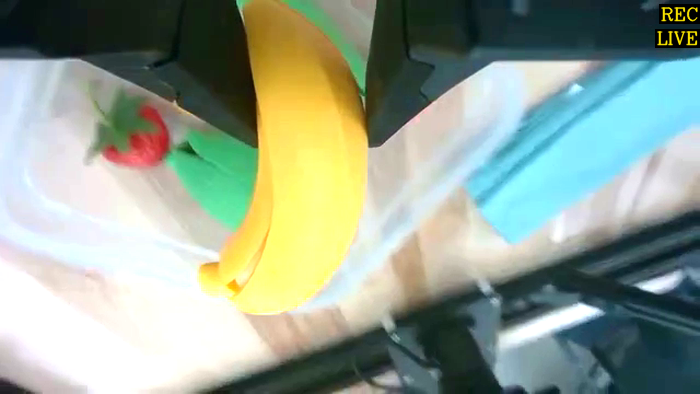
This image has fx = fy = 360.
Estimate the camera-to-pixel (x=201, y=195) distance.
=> 18.2 centimetres
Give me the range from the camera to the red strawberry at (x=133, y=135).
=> 16.1 centimetres
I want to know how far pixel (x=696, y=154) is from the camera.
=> 32.8 centimetres
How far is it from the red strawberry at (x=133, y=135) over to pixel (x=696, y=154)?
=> 45.3 centimetres
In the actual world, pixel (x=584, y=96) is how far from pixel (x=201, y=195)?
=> 24.7 centimetres
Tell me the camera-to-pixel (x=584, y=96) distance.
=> 23.5 centimetres
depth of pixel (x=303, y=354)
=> 37.7 centimetres
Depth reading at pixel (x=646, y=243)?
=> 38.1 centimetres
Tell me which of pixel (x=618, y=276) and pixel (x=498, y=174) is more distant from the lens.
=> Pixel (x=618, y=276)
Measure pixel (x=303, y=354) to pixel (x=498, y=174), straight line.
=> 27.0 centimetres
